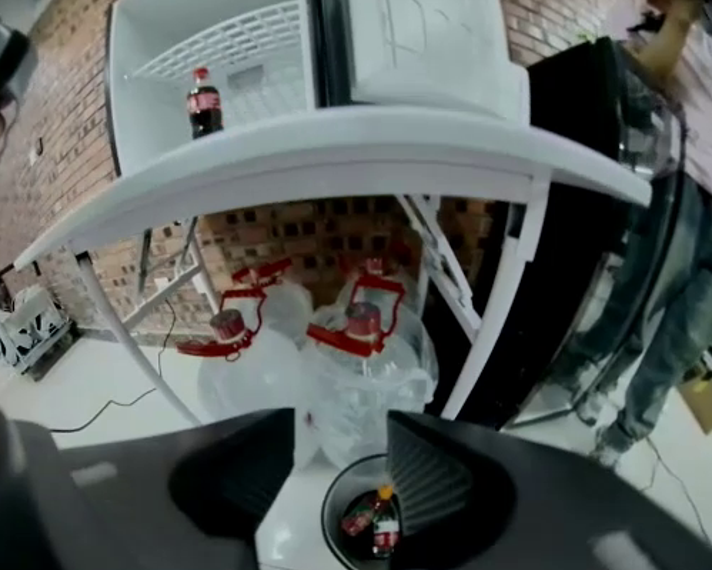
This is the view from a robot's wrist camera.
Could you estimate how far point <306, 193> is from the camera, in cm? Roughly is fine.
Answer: Depth: 12 centimeters.
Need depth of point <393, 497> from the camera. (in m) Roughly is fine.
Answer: 0.38 meters.
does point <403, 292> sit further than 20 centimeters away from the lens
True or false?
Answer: true
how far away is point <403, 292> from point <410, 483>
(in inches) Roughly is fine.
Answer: approx 13 inches
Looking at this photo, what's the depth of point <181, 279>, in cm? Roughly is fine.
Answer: 52 centimeters, roughly.
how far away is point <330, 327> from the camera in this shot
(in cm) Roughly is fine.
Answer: Around 40 centimeters.
